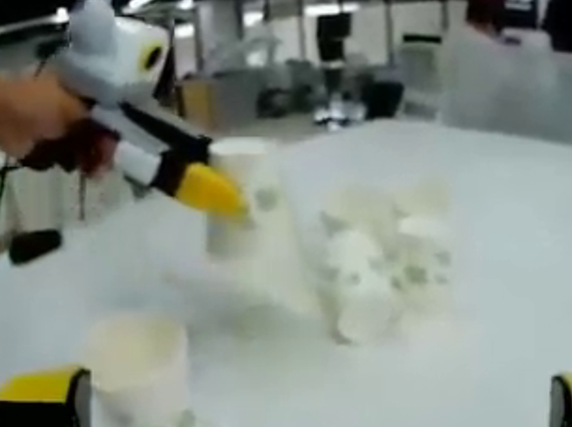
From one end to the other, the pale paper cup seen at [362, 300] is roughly 4.1 in.
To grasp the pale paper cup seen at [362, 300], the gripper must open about 2.2 in.
